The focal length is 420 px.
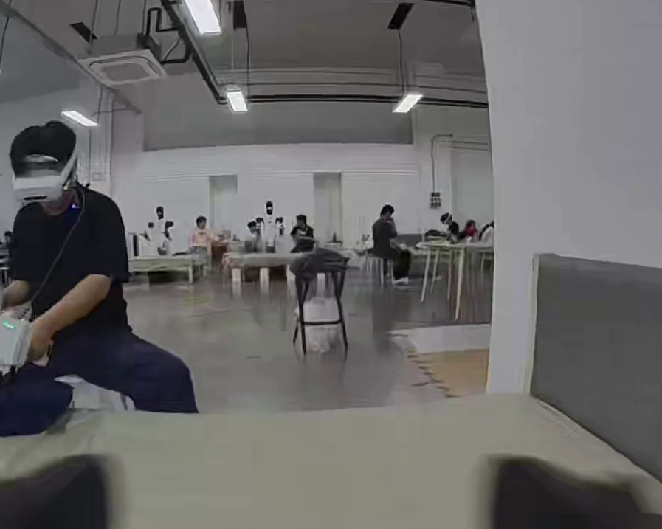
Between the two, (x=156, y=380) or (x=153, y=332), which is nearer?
(x=156, y=380)

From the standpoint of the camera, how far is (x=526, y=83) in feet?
3.968

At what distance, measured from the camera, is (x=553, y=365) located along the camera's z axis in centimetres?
95.2

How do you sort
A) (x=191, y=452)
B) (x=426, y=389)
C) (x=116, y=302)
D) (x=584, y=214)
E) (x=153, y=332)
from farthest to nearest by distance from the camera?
(x=153, y=332)
(x=426, y=389)
(x=116, y=302)
(x=584, y=214)
(x=191, y=452)

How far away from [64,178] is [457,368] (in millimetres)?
2461

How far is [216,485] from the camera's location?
2.151ft

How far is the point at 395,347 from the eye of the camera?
3.310m

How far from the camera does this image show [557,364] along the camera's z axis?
93.1cm

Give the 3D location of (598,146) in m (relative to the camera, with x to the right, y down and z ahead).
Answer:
(0.685, -0.302, 0.911)

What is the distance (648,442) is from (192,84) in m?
9.353

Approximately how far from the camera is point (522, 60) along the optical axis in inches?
47.60

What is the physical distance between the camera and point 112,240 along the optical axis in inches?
49.06

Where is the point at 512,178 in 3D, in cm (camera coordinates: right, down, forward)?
(64.0, -30.4, 137.8)

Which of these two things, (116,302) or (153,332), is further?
(153,332)

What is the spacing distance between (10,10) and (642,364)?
717.1 cm

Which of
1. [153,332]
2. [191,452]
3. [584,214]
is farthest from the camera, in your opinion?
[153,332]

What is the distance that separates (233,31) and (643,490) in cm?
931.1

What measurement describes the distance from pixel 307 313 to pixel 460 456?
245.8cm

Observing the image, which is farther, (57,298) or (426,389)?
(426,389)

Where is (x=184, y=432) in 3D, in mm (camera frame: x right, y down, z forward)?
(-327, 380, 857)

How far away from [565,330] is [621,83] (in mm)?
609

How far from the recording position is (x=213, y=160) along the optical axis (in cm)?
823.8

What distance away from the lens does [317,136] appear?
8601mm
